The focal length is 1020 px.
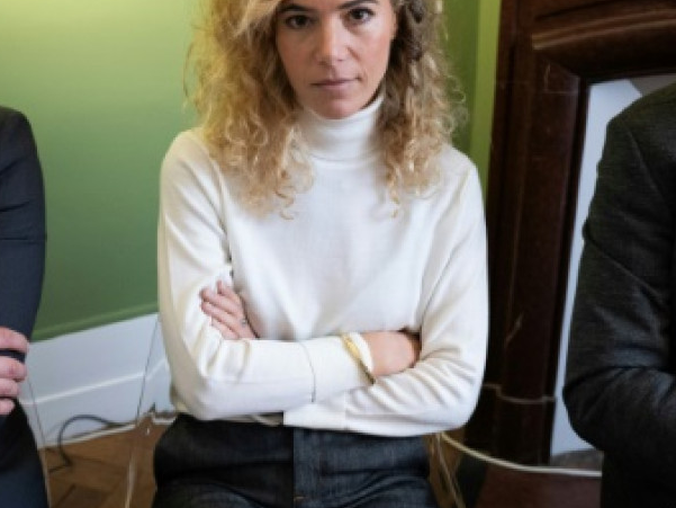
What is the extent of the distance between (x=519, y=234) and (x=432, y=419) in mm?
839

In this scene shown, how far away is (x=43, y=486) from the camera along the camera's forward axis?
1.53m

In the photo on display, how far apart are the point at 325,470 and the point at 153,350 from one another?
37 cm

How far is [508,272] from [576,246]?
159mm

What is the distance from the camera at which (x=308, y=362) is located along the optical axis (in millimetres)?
1390

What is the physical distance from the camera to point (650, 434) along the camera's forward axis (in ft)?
4.24

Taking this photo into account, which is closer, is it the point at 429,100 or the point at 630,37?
the point at 429,100

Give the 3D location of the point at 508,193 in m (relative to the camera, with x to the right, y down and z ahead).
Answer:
(0.37, -0.13, 2.18)

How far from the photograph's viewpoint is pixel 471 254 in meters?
1.50

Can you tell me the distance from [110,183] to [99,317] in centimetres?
33

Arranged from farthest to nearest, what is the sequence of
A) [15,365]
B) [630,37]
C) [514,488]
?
[514,488]
[630,37]
[15,365]

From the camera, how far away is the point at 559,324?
2.25 meters

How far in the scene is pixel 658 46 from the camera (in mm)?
1930

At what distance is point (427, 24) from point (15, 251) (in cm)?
69

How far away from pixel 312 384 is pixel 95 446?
1.24 m

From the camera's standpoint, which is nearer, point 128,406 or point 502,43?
point 502,43

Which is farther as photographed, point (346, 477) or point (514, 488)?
point (514, 488)

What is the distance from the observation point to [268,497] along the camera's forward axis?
139 cm

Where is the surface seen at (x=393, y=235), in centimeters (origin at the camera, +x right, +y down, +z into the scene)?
(8, -3, 147)

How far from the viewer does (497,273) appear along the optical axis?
88.2 inches

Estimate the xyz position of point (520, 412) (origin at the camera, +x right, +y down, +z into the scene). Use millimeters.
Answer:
(416, 362, 2329)

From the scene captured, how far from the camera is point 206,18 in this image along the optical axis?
157 centimetres

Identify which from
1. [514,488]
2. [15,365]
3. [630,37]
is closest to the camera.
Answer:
[15,365]
